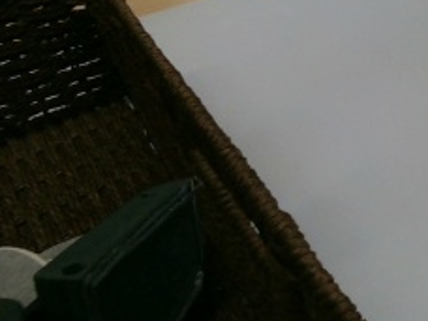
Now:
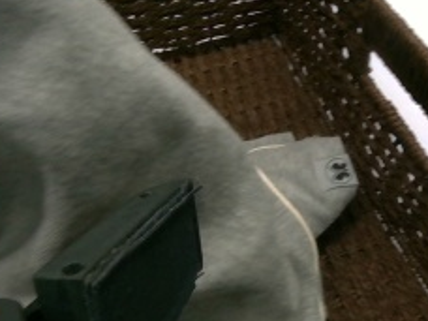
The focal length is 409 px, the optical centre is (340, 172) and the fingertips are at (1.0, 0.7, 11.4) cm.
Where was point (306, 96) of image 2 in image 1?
[161, 165]
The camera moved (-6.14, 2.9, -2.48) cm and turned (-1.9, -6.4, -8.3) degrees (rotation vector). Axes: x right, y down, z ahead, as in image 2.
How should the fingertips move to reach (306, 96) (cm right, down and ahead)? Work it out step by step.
Match in image 1: (161, 165)
Lens distortion: small
With the camera's turn undone = (161, 165) rotated by (1.9, 6.4, 8.3) degrees = (216, 130)
Shift in x = 216 − 306 = -90 px
Pixels from centre = 216 − 340 = -124 px
Depth = (focal length × move right − pixels from centre × move ahead) / shift = (409 × (-6.14) − (-124) × (-2.48)) / (-90) = (-2511.26 − 307.52) / (-90) = -2818.78 / (-90) = 31.3 cm
Right of the camera = (x − centre x) × depth / focal length = (306 − 340) × 31.3 / 409 = -2.6 cm
Down from the camera = (y − centre y) × depth / focal length = (96 − 172) × 31.3 / 409 = -5.8 cm
From the fingertips = (right, down, depth) − fingertips = (-2.6, -5.8, 31.3) − (1.0, 0.7, 11.4) = (-3.6, -6.5, 19.9) cm
Is that point where the fingertips would close? no
